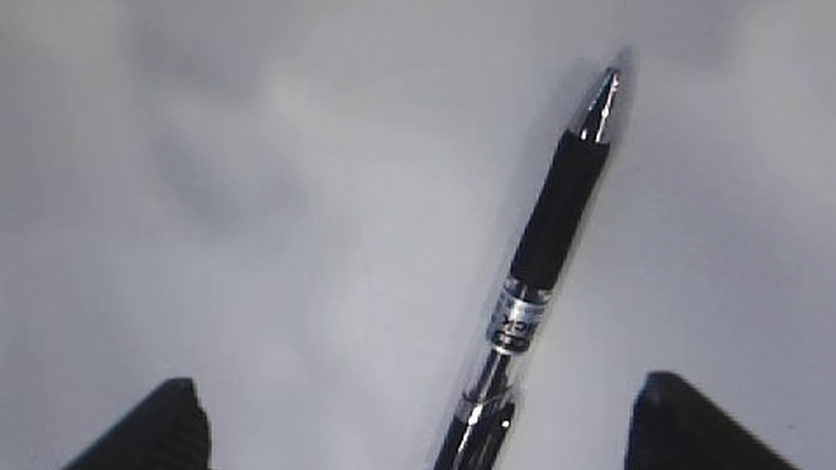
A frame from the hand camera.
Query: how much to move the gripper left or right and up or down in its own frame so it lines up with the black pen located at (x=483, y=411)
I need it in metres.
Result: Right: 0.020 m; down: 0.061 m.
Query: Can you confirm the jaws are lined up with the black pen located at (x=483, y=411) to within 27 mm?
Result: Nope.
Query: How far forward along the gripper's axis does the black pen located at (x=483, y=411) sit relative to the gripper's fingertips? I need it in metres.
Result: 0.078 m.
